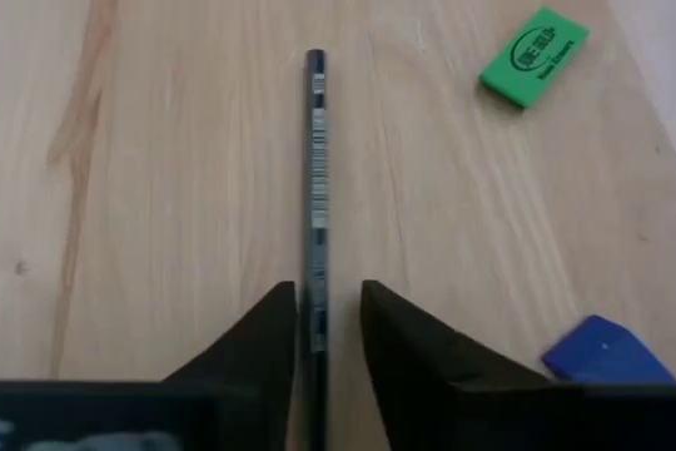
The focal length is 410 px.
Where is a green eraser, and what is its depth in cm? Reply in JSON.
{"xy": [541, 49], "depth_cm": 12.1}
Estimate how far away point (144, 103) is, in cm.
11.3
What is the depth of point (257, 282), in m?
0.098
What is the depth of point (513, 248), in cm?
10.5
